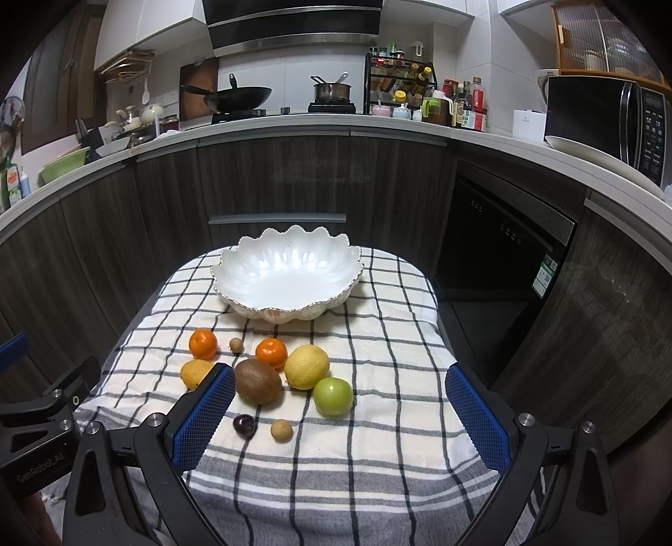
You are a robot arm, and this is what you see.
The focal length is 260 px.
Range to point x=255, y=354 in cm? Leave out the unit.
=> 34.8
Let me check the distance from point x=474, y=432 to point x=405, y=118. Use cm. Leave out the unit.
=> 122.5
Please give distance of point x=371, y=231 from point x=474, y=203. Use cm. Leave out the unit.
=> 43.1
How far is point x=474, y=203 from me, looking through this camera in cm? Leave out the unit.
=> 71.0
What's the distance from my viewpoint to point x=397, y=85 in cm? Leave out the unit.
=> 98.8
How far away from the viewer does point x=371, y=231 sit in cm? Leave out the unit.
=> 101.9
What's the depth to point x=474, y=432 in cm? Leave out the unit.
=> 7.7
